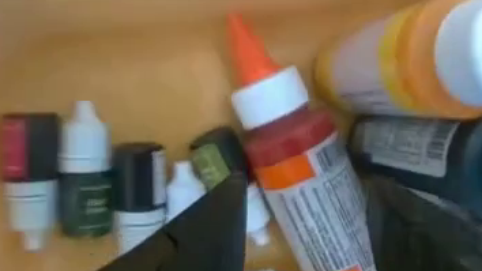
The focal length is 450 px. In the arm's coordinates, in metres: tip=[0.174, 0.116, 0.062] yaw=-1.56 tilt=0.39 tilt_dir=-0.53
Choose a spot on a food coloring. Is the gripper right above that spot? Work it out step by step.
Food coloring: at (292, 161)
Where the gripper would land: (266, 178)
Error right in the picture ≈ 0.007 m
Error up in the picture ≈ 0.006 m
Picture right, in the arm's axes = (cos(yaw), sin(yaw)) = (cos(-1.56), sin(-1.56)) = (0.011, -1.000)
Picture up, in the arm's axes = (-sin(yaw), cos(yaw)) = (1.000, 0.011)
Move = error right · picture right + error up · picture up = 0.007 · (0.011, -1.000) + 0.006 · (1.000, 0.011) = (0.006, -0.007) m
Goal = tip + move = (0.174, 0.116) + (0.006, -0.007) = (0.180, 0.109) m
Length of the move = √(0.006² + (-0.007)²) = 0.009 m
Lined up (within 0.02 m)? 0.009 < 0.02, so yes
